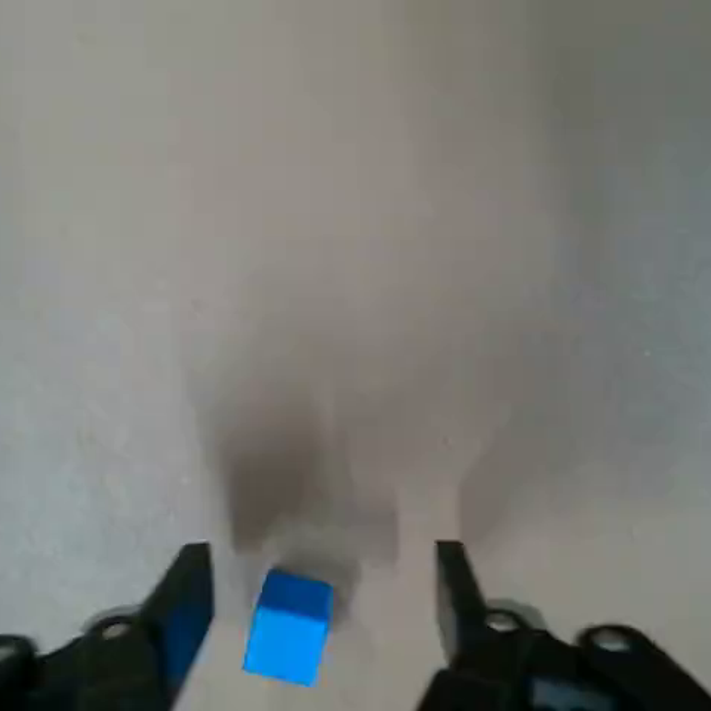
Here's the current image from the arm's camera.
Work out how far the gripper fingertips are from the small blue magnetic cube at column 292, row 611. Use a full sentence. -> Distance from the claw tips to the small blue magnetic cube at column 292, row 611 is estimated at 16 mm.
